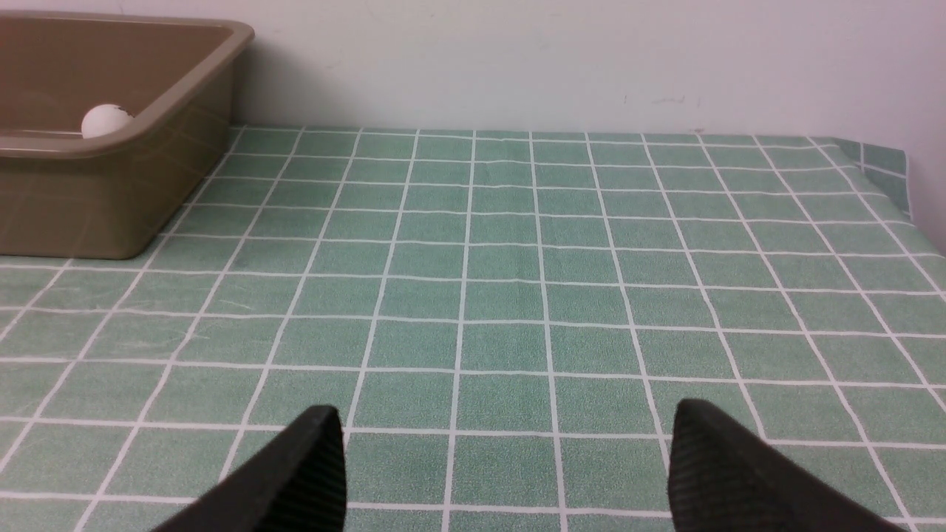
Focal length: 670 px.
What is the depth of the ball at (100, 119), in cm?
48.5
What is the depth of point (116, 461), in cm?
29.2
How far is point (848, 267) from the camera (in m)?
0.424
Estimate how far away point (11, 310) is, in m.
0.371
